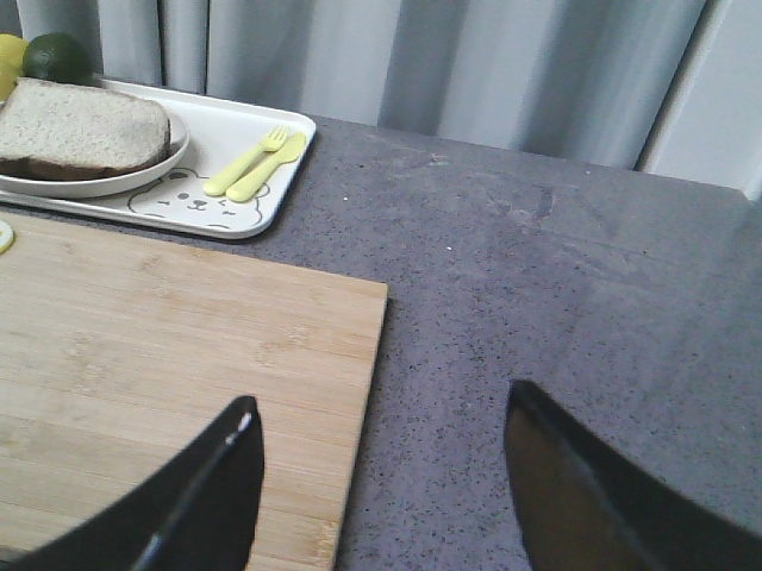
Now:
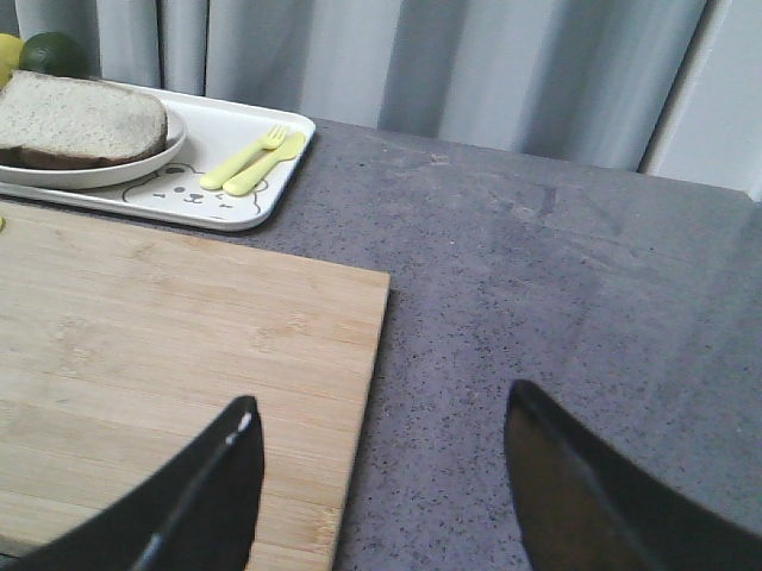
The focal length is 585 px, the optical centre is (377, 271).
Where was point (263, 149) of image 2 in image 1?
[265, 151]
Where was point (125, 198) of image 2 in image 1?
[131, 206]
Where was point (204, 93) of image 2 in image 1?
[205, 90]
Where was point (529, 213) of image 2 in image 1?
[525, 216]
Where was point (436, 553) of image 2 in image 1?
[428, 563]
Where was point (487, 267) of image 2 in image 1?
[483, 273]
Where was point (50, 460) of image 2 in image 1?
[68, 478]
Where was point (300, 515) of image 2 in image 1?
[301, 529]
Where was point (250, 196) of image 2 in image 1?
[252, 202]
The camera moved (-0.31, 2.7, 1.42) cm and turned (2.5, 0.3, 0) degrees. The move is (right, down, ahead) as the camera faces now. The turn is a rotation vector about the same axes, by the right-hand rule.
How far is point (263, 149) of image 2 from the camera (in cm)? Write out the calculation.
Same point in image 1: (265, 151)
Lens distortion: small
With the camera's turn undone = (265, 151) rotated by (-2.5, -0.3, 0) degrees = (263, 177)
Parallax in y = 177 - 149 = 28 px
Pixels from centre = 177 - 271 = -94 px
Depth = (focal length × move down - pixels from centre × move ahead) / parallax = (585 × 2.7 - (-94) × 1.42) / 28 = (1579.5 - (-133.48)) / 28 = 1712.98 / 28 = 61.2 cm
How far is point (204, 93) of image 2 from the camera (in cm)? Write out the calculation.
Same point in image 1: (205, 90)
Lens distortion: small
With the camera's turn undone = (205, 90) rotated by (-2.5, -0.3, 0) degrees = (204, 117)
Parallax in y = 117 - 93 = 24 px
Pixels from centre = 117 - 271 = -154 px
Depth = (focal length × move down - pixels from centre × move ahead) / parallax = (585 × 2.7 - (-154) × 1.42) / 24 = (1579.5 - (-218.68)) / 24 = 1798.18 / 24 = 74.9 cm
